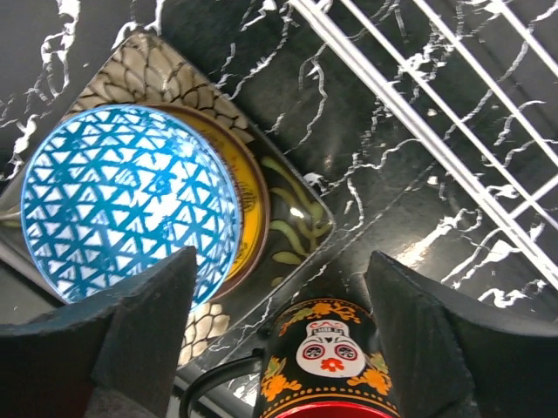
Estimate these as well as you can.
1. I'm trying to figure out the layout here. Is the yellow-and-dark plate seen at <233, 151> on the left or the right of the blue patterned bowl seen at <126, 186> in the photo?
right
2. Suppose the gripper extends 9 cm forward. Do the fingertips end up short of the point level with the blue patterned bowl seen at <126, 186>? Return a boolean.
False
